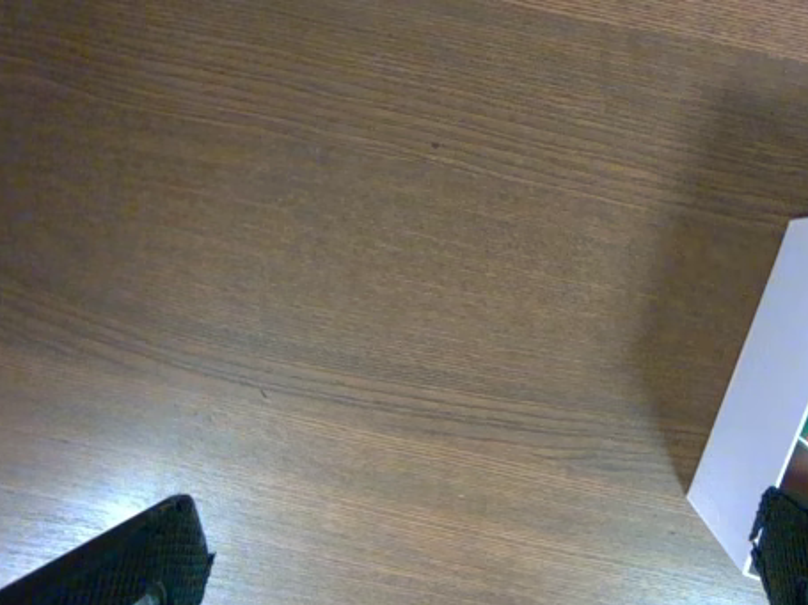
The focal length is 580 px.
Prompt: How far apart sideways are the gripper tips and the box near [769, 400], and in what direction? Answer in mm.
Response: right 152 millimetres

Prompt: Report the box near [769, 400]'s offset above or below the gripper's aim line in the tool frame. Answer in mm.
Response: down 103 millimetres

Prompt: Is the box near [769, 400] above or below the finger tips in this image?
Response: above

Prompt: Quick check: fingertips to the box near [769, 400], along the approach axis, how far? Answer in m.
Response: 0.190 metres

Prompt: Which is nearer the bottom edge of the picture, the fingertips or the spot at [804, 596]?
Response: the spot at [804, 596]

